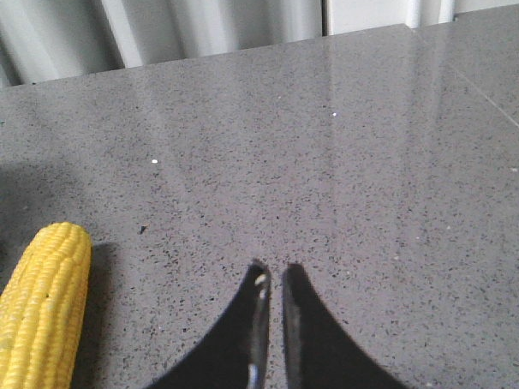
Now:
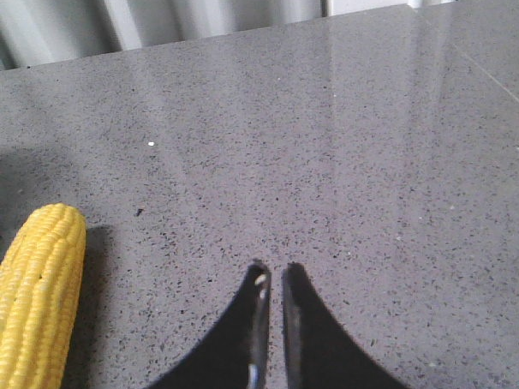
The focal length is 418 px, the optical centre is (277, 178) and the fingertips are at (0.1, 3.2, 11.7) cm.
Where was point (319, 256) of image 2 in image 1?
[319, 275]
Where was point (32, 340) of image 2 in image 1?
[39, 359]
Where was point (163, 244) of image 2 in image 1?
[165, 262]
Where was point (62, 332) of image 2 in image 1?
[68, 350]
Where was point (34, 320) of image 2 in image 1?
[41, 339]
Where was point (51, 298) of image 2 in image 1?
[58, 317]
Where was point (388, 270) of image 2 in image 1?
[386, 290]
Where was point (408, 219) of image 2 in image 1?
[406, 239]
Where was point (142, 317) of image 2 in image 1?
[145, 335]
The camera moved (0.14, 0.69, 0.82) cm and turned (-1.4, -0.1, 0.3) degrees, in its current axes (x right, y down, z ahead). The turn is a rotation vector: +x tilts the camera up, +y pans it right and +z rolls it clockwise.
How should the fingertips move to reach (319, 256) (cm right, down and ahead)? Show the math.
Same point in image 1: (319, 275)
Lens distortion: small
With the camera's turn undone = (319, 275) rotated by (1.4, 0.1, -0.3) degrees = (320, 264)
Parallax in y = 264 − 256 = 8 px, too small to triangulate
Depth by eye ≈ 28.3 cm
Right of the camera = (x − centre x) × depth ÷ focal length = (319 − 277) × 28.3 ÷ 418 = 2.8 cm
Down from the camera = (y − centre y) × depth ÷ focal length = (256 − 178) × 28.3 ÷ 418 = 5.3 cm
From the fingertips = (right, down, depth) − fingertips = (2.8, 5.3, 28.3) − (0.1, 3.2, 11.7) = (2.7, 2.1, 16.6) cm
Between the fingers? no
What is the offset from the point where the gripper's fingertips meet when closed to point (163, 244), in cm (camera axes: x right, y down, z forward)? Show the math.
Same point in image 1: (165, 262)
Lens distortion: small
With the camera's turn undone = (165, 262) rotated by (1.4, 0.1, -0.3) degrees = (167, 252)
Parallax in y = 252 − 244 = 8 px, too small to triangulate
Depth by eye ≈ 30.7 cm
Right of the camera = (x − centre x) × depth ÷ focal length = (163 − 277) × 30.7 ÷ 418 = -8.4 cm
Down from the camera = (y − centre y) × depth ÷ focal length = (244 − 178) × 30.7 ÷ 418 = 4.8 cm
From the fingertips = (right, down, depth) − fingertips = (-8.4, 4.8, 30.7) − (0.1, 3.2, 11.7) = (-8.5, 1.6, 19.0) cm
Between the fingers? no
